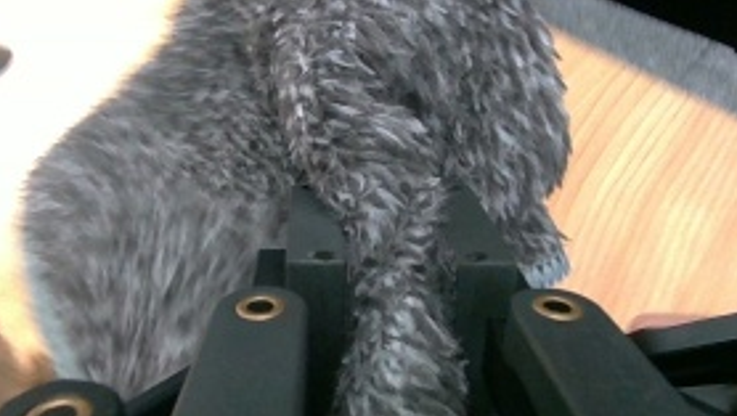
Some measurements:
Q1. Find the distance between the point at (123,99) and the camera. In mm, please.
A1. It's roughly 124 millimetres from the lens.

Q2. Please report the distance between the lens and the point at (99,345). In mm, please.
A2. The camera is 101 millimetres from the point at (99,345).

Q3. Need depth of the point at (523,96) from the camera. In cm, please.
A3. The point at (523,96) sits about 11.4 centimetres away.

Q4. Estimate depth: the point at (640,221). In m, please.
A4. I'd estimate 0.277 metres.

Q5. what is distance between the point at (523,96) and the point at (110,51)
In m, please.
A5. Roughly 0.290 metres in a straight line.

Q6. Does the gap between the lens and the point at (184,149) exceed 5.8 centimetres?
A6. Yes

